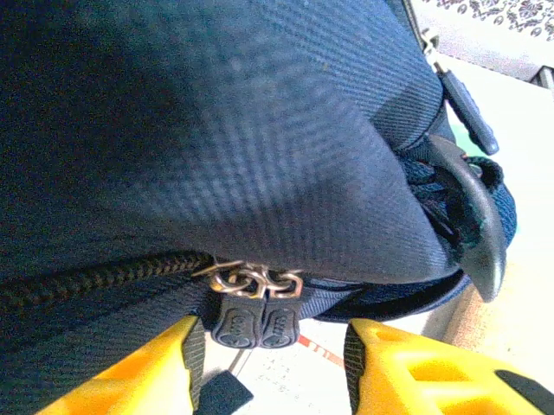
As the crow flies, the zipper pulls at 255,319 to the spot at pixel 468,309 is 21 centimetres.
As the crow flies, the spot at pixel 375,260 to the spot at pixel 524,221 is 35 centimetres.
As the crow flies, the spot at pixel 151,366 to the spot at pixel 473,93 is 55 centimetres.
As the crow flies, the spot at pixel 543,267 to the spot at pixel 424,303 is 28 centimetres.
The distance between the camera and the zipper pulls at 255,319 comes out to 10 centimetres.
